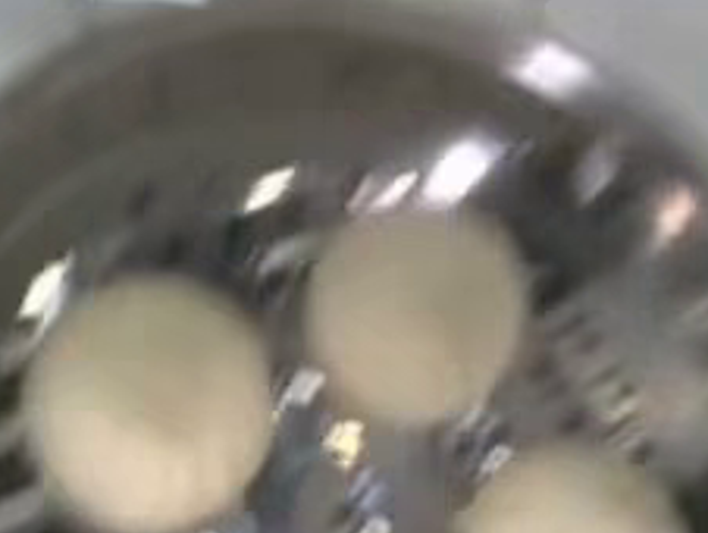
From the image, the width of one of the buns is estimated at 7.1 cm.
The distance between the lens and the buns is 33.2 cm.
